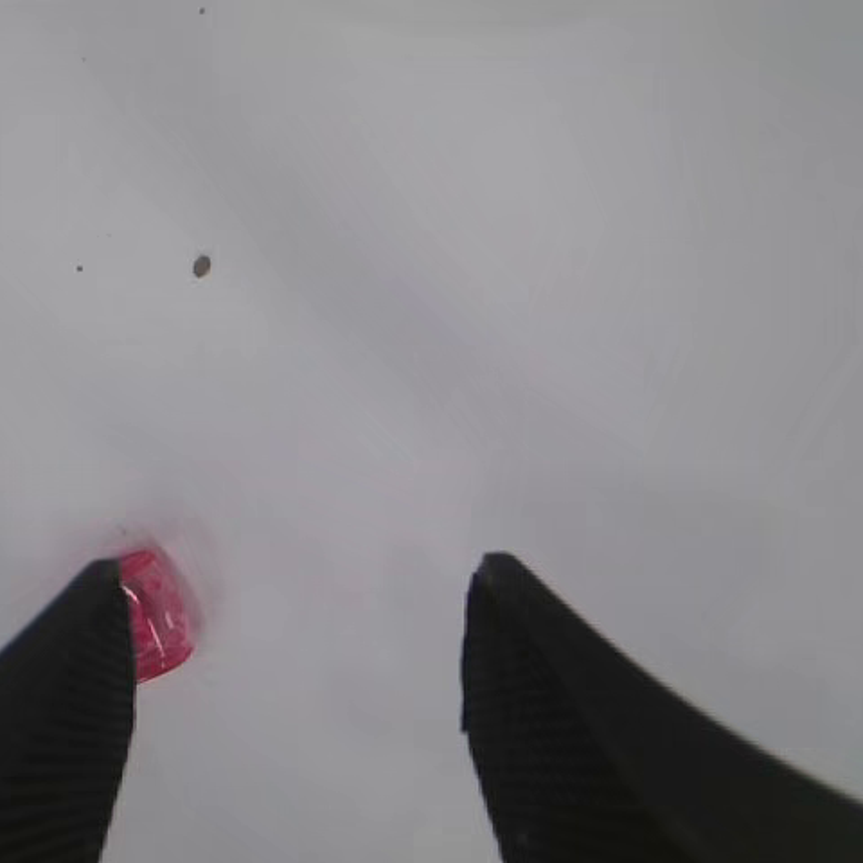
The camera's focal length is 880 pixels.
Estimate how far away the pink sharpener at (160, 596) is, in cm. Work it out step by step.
Physical size ~ 4.0 cm
Edges: (152, 543), (171, 669)
Apparent size = sqrt((171 - 152)**2 + (669 - 543)**2) = 127 px
Depth = focal length * physical size / apparent size = 880 * 4.0 / 127 = 27.7 cm
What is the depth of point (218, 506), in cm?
28.4
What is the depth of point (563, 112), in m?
0.270
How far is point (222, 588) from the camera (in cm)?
28.7
